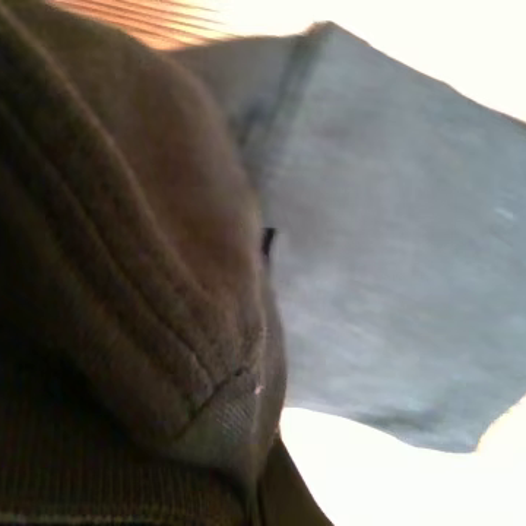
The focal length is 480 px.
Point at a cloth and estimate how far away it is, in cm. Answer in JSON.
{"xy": [463, 225], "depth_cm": 20.0}
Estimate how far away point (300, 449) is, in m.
0.285
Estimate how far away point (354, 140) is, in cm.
17.8
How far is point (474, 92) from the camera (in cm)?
18.7
